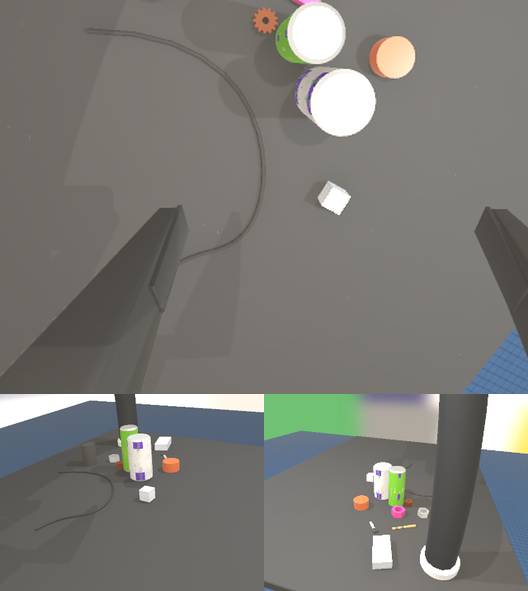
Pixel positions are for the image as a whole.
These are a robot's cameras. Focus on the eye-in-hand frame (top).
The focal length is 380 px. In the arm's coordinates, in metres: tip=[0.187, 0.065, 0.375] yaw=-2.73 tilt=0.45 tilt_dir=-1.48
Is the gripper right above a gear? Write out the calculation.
Gear: pixel (268, 19)
Where the gripper would land: (264, 98)
Error right in the image ~ 0.005 m
Error up in the image ~ 0.092 m
Image right, in the arm's axes = (cos(yaw), sin(yaw)) = (cos(-2.73), sin(-2.73)) = (-0.916, -0.400)
Image up, in the arm's axes = (-sin(yaw), cos(yaw)) = (0.400, -0.916)
Move = error right * image right + error up * image up = 0.005 * (-0.916, -0.400) + 0.092 * (0.400, -0.916) = (0.032, -0.086) m
Target = tip + move = (0.187, 0.065) + (0.032, -0.086) = (0.219, -0.021) m
Length of the move = sqrt(0.032**2 + (-0.086)**2) = 0.092 m
Lined up (within 0.02 m)? 0.092 >= 0.02, so no
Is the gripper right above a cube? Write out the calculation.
Cube: pixel (334, 197)
Where the gripper would land: (264, 98)
Error right in the image ~ 0.088 m
Error up in the image ~ -0.127 m
Image right, in the arm's axes = (cos(yaw), sin(yaw)) = (cos(-2.73), sin(-2.73)) = (-0.916, -0.400)
Image up, in the arm's axes = (-sin(yaw), cos(yaw)) = (0.400, -0.916)
Move = error right * image right + error up * image up = 0.088 * (-0.916, -0.400) + (-0.127) * (0.400, -0.916) = (-0.131, 0.081) m
Target = tip + move = (0.187, 0.065) + (-0.131, 0.081) = (0.056, 0.146) m
Length of the move = sqrt((-0.131)**2 + 0.081**2) = 0.154 m
Lined up (within 0.02 m)? 0.154 >= 0.02, so no
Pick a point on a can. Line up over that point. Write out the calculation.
Can: pixel (335, 99)
Where the gripper would land: (264, 98)
Error right in the image ~ 0.061 m
Error up in the image ~ 0.010 m
Image right, in the arm's axes = (cos(yaw), sin(yaw)) = (cos(-2.73), sin(-2.73)) = (-0.916, -0.400)
Image up, in the arm's axes = (-sin(yaw), cos(yaw)) = (0.400, -0.916)
Move = error right * image right + error up * image up = 0.061 * (-0.916, -0.400) + 0.010 * (0.400, -0.916) = (-0.052, -0.034) m
Target = tip + move = (0.187, 0.065) + (-0.052, -0.034) = (0.135, 0.031) m
Length of the move = sqrt((-0.052)**2 + (-0.034)**2) = 0.062 m
Lined up before the move (within 0.02 m)? 0.062 >= 0.02, so no
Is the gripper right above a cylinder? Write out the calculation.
Cylinder: pixel (393, 57)
Where the gripper would land: (264, 98)
Error right in the image ~ 0.154 m
Error up in the image ~ 0.052 m
Image right, in the arm's axes = (cos(yaw), sin(yaw)) = (cos(-2.73), sin(-2.73)) = (-0.916, -0.400)
Image up, in the arm's axes = (-sin(yaw), cos(yaw)) = (0.400, -0.916)
Move = error right * image right + error up * image up = 0.154 * (-0.916, -0.400) + 0.052 * (0.400, -0.916) = (-0.120, -0.109) m
Target = tip + move = (0.187, 0.065) + (-0.120, -0.109) = (0.067, -0.044) m
Length of the move = sqrt((-0.120)**2 + (-0.109)**2) = 0.162 m
Lined up (within 0.02 m)? 0.162 >= 0.02, so no
